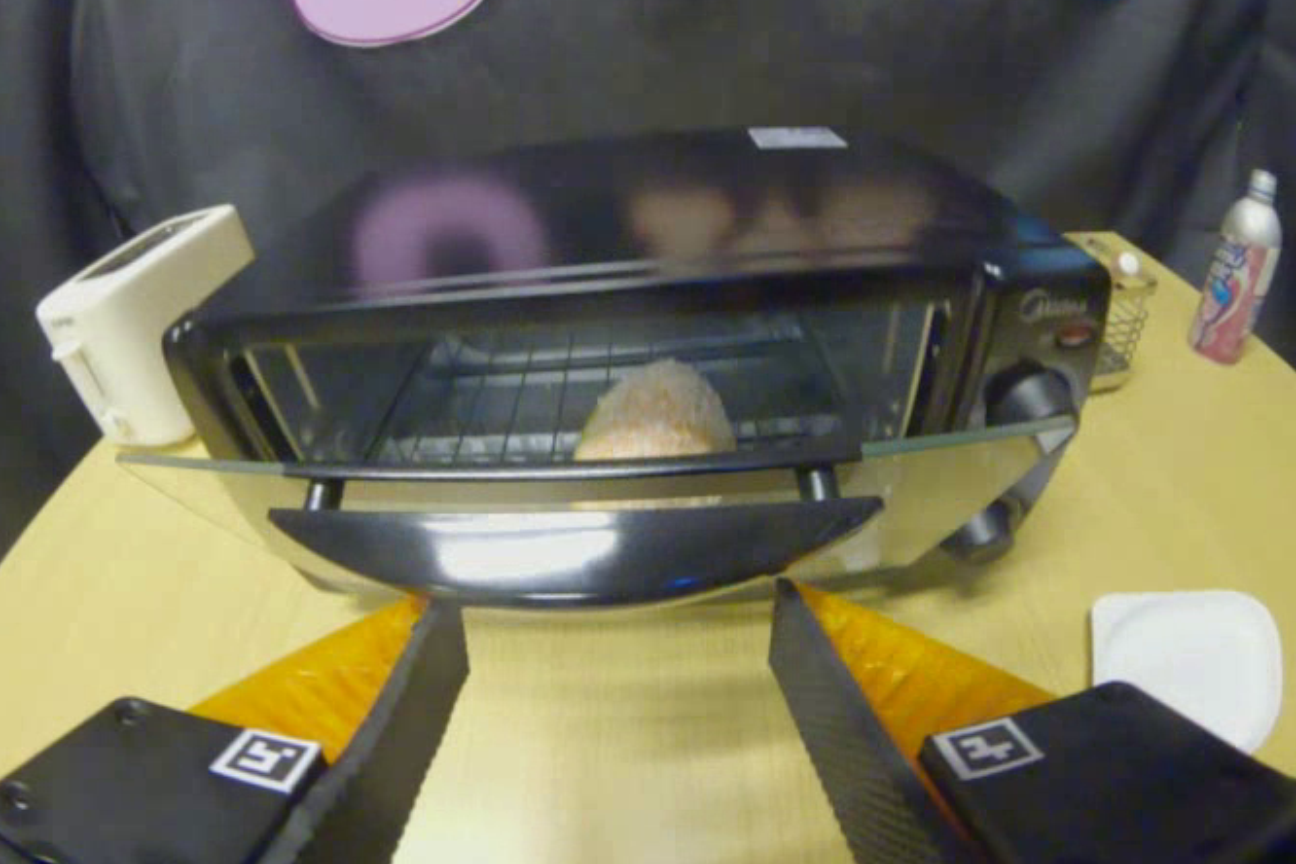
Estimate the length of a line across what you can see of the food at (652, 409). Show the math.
Physical size ≈ 4.7 cm
Edge pixels: (589, 413), (722, 405)
Size in the image = √((722 − 589)² + (413 − 405)²) = 133 px
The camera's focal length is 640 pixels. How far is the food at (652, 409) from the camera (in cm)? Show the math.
Distance = focal length × physical size ÷ size in the image = 640 × 4.7 ÷ 133 = 22.6 cm
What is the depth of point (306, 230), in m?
0.255
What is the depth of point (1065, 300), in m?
0.162
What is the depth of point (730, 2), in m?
0.527
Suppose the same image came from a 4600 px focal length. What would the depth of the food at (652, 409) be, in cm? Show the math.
Distance = focal length × physical size ÷ size in the image = 4600 × 4.7 ÷ 133 = 162.6 cm
